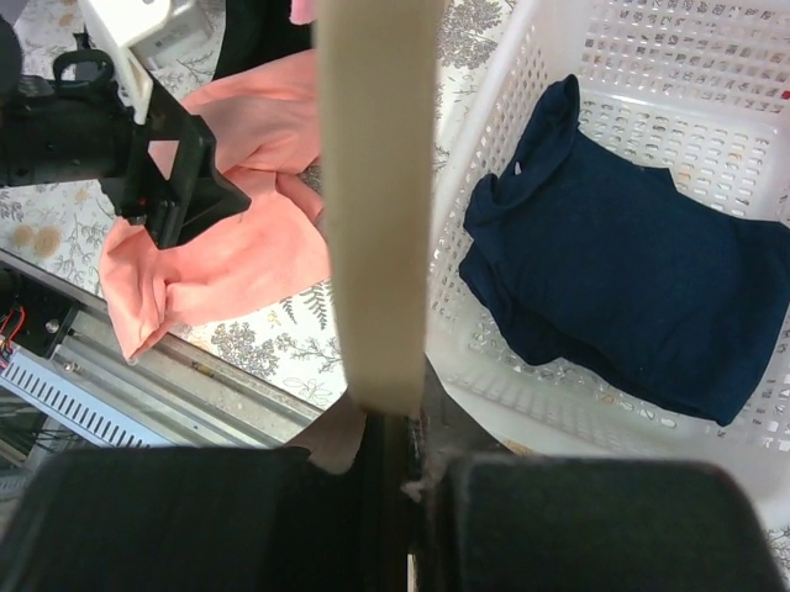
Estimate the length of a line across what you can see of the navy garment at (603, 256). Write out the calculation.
Actual size ≈ 22.3 cm
Edge pixels: (489, 175), (763, 370)
Apparent size = sqrt((763 - 489)^2 + (370 - 175)^2) = 336 px
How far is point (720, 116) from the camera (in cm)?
40.8
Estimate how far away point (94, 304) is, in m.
0.526
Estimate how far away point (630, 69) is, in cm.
41.4
